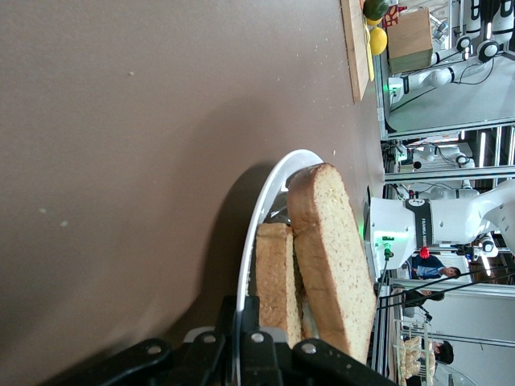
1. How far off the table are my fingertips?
0.017 m.
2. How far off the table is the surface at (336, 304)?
0.059 m.
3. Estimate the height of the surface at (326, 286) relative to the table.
0.054 m.
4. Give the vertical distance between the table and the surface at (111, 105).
0.000 m.
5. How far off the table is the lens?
0.101 m.
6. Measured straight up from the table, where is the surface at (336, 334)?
0.057 m.
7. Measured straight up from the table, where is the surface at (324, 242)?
0.053 m.
